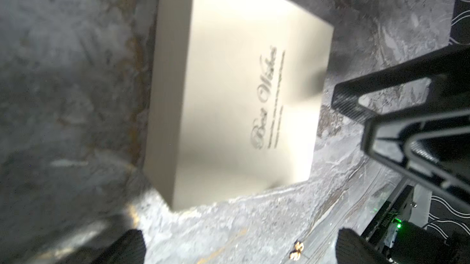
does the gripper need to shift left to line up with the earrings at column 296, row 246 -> no
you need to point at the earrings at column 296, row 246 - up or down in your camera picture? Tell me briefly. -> Nudge it down.
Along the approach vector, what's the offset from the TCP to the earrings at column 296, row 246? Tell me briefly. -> It's 6 cm.
